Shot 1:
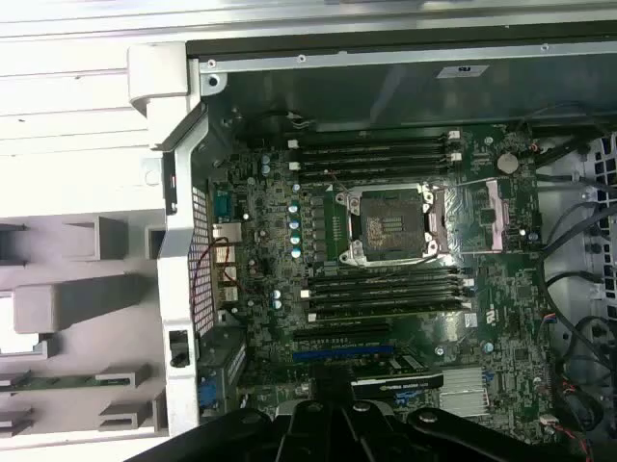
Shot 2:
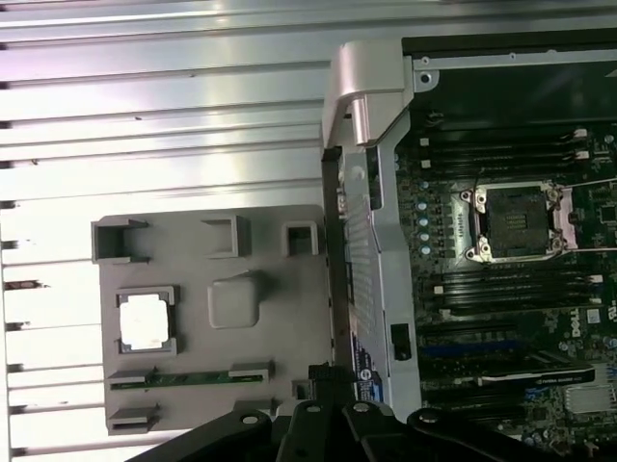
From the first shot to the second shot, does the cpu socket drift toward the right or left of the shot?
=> right
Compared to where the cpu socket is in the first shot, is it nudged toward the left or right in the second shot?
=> right
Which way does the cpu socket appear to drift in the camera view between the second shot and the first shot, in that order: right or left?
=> left
